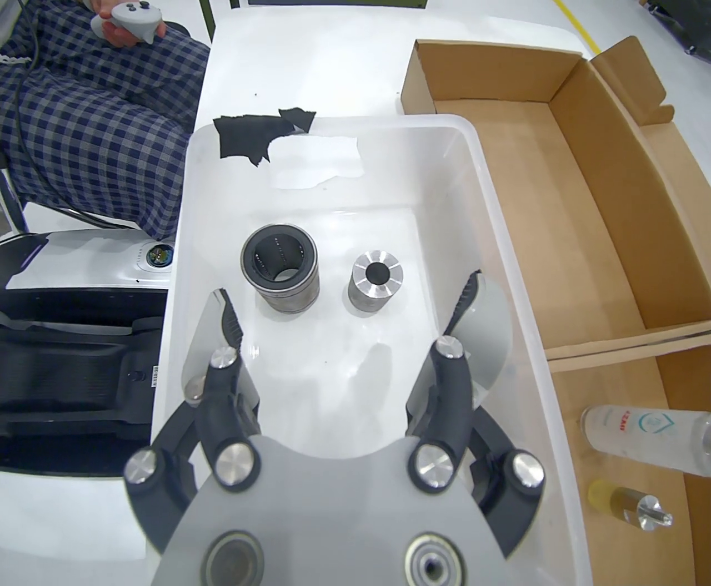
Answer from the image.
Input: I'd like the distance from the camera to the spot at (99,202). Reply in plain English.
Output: The camera is separated from the spot at (99,202) by 15.8 inches.
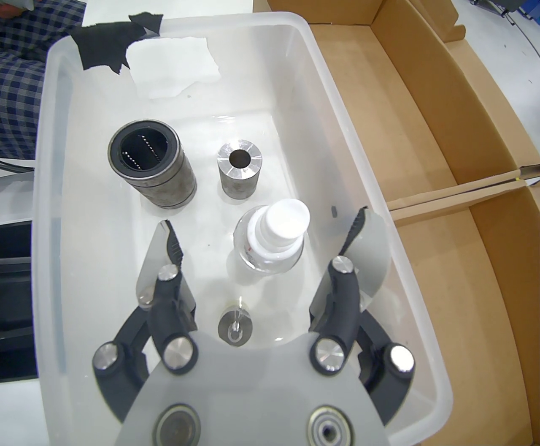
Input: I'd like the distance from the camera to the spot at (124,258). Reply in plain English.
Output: The camera is separated from the spot at (124,258) by 7.3 inches.
